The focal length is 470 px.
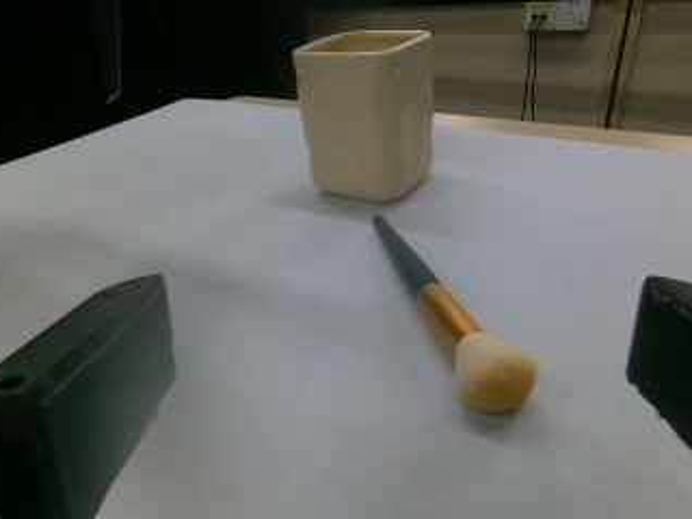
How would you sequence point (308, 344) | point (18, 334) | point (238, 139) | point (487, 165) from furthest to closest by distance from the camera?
point (238, 139) → point (487, 165) → point (18, 334) → point (308, 344)

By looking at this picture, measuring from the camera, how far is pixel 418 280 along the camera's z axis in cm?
24.9

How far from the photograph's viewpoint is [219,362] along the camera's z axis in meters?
0.235

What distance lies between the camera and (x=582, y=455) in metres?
0.171

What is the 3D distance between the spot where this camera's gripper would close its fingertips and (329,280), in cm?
17.2

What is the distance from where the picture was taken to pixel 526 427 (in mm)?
184

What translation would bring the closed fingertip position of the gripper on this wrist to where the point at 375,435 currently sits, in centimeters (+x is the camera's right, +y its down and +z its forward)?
(0.1, 6.3, 7.7)

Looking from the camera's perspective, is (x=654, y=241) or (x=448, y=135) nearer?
(x=654, y=241)

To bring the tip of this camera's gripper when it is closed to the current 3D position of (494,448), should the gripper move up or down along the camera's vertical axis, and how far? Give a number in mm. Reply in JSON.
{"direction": "down", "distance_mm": 64}

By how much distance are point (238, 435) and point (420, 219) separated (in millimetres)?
195

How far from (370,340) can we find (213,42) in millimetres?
1165

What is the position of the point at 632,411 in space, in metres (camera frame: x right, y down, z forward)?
(0.115, 0.061, 0.184)

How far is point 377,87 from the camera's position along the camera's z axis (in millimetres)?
301

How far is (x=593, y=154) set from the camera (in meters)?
0.390

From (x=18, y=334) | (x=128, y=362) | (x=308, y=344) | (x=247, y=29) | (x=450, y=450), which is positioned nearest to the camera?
(x=128, y=362)

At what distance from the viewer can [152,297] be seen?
0.081 metres

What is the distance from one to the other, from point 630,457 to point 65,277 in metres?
0.334

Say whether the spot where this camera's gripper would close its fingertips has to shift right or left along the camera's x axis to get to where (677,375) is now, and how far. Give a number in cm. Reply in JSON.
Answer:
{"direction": "right", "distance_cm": 4.3}

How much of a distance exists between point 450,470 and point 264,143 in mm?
404

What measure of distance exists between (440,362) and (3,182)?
49.6cm

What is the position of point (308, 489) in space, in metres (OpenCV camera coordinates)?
(-0.014, 0.085, 0.173)

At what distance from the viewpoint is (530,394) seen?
197 millimetres

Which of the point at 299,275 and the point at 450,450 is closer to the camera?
the point at 450,450

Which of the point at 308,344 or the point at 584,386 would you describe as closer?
the point at 584,386

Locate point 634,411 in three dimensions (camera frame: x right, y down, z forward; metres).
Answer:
(0.115, 0.061, 0.184)

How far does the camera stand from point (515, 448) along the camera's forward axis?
0.177m

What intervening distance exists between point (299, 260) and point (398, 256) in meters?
0.067
